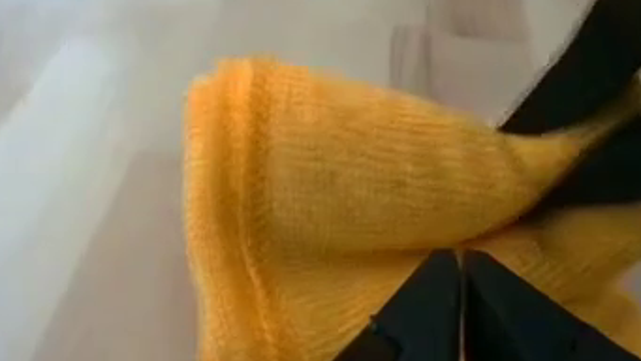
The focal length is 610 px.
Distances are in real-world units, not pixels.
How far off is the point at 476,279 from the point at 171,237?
0.362ft

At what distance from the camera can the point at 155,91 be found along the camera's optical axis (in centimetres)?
22.5

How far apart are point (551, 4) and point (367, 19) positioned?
0.085 m

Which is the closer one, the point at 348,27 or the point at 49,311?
the point at 49,311

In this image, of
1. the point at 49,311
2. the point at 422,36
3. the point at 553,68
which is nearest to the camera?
the point at 553,68

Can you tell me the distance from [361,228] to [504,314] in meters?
0.049

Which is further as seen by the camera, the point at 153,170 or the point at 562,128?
the point at 153,170

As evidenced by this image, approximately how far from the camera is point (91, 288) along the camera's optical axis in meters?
0.168

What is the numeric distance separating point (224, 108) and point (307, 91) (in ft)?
0.056

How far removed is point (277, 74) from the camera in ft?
0.424

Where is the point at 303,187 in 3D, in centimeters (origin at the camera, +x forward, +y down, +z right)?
(12.1, 0.1, -0.3)

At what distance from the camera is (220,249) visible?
0.125 metres

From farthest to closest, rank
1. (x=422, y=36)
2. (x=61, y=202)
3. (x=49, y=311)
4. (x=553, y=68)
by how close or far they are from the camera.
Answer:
(x=422, y=36)
(x=61, y=202)
(x=49, y=311)
(x=553, y=68)

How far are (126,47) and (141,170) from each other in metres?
0.069

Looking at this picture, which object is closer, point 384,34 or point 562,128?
point 562,128

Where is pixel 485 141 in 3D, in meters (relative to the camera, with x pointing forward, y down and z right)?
(0.123, -0.008, 0.034)

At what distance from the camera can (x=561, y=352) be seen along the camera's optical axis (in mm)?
65

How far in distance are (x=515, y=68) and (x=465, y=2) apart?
0.170ft

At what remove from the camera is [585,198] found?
123 mm

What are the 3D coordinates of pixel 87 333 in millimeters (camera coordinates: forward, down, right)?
(159, 38, -56)

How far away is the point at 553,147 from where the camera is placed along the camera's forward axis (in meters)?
0.123

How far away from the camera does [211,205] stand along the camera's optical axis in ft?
0.410

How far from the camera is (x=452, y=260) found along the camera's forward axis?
0.325 feet
